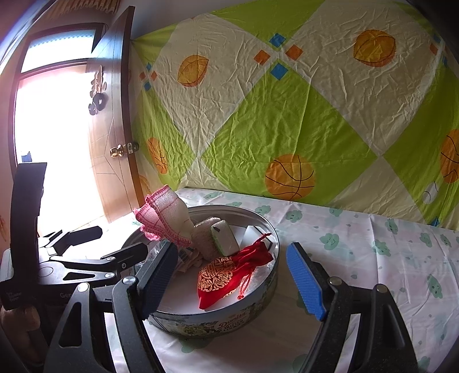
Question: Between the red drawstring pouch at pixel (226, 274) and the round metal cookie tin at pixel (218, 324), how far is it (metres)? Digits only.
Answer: 0.069

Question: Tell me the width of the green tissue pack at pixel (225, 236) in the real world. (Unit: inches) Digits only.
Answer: 1.1

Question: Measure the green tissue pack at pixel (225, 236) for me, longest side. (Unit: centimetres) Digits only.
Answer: 5.0

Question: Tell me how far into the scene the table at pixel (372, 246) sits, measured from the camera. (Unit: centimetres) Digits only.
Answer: 27.6

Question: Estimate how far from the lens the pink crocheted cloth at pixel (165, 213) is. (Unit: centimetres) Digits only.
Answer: 26.8

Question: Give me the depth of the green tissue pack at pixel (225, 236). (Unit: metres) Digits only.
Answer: 0.244

